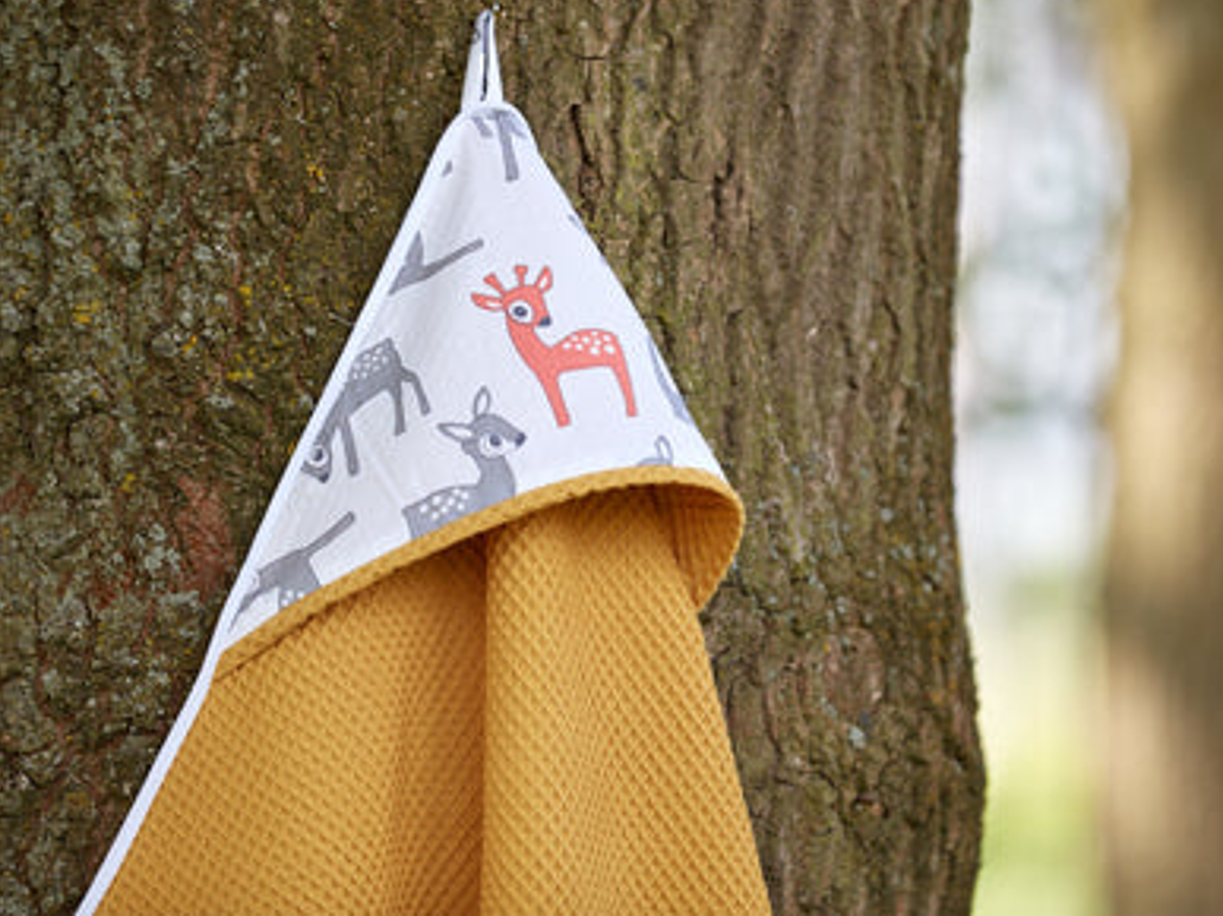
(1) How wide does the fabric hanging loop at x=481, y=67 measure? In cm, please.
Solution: Around 1.2 cm, I'd say.
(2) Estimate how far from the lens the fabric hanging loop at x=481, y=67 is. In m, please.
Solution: The camera is 0.743 m from the fabric hanging loop at x=481, y=67.
